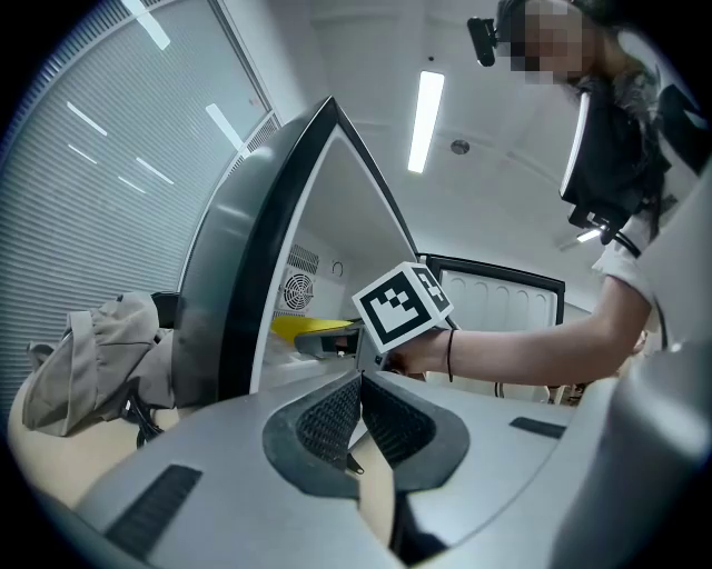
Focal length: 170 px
* **camera depth of the open door seen at (500, 295):** 34.2 centimetres.
* **shallower of the spot at (295, 271) and the spot at (325, 316):** The spot at (295, 271).
* **farther of the spot at (369, 170) and the spot at (491, 247):** The spot at (491, 247).
* **estimated 3D distance, the open door seen at (500, 295) to the spot at (325, 316):** 45.5 centimetres.
* **the spot at (330, 316) z-depth:** 46.6 centimetres.
